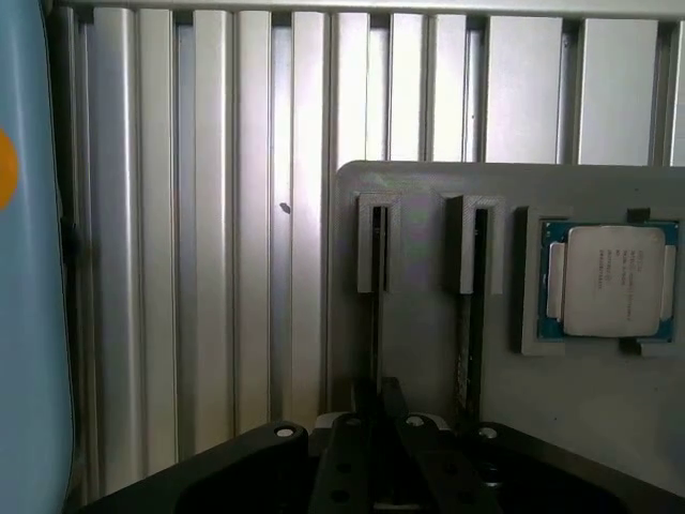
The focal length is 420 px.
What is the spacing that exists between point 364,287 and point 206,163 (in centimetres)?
8.6

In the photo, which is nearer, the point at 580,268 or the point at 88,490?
the point at 580,268

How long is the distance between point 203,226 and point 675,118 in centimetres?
20.3

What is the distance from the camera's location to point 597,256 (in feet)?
0.514

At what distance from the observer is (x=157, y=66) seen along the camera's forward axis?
17.2 centimetres

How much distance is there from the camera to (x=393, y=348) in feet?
0.564

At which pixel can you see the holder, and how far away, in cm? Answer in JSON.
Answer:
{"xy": [428, 184], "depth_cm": 16.8}

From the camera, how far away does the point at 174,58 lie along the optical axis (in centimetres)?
17.4

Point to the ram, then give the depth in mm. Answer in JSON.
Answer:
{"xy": [376, 322], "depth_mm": 171}

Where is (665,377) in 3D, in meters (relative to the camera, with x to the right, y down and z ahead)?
(0.135, 0.048, 0.174)

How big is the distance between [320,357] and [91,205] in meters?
0.115

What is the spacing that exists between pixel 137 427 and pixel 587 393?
0.625 feet

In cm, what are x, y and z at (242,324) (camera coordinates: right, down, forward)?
(-4.2, 2.7, 18.0)

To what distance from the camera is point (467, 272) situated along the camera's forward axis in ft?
0.483

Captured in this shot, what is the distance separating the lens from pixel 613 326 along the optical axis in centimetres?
15.9

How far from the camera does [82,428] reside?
0.586 feet

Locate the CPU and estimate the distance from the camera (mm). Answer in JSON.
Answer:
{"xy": [611, 282], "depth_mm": 157}

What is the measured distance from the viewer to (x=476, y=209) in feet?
0.482
